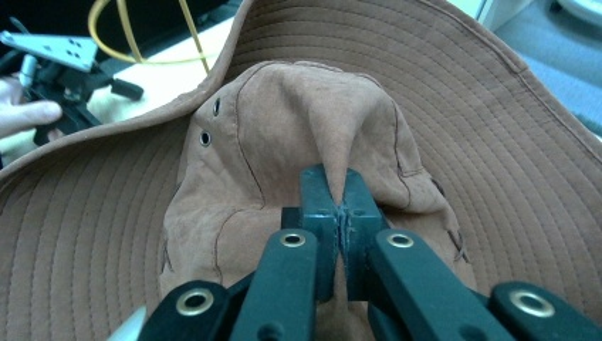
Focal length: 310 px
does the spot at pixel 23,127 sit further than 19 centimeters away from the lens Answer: Yep
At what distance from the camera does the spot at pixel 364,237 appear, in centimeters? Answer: Approximately 8.1 centimeters
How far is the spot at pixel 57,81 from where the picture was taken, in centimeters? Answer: Approximately 36.1 centimeters
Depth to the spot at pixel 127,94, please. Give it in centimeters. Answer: Approximately 46.5 centimeters
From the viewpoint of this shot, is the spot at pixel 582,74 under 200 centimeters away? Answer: Yep
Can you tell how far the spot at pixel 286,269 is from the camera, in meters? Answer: Approximately 0.064 meters
